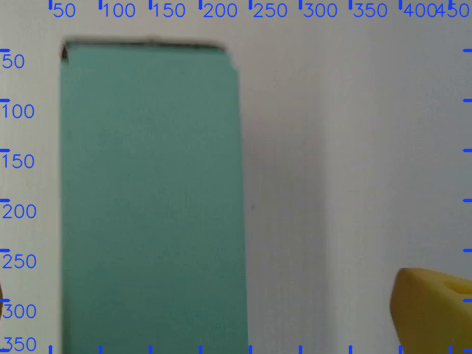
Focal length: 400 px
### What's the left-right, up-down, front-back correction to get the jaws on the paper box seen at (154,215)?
1.0 centimetres left, 1.9 centimetres up and 0.1 centimetres forward

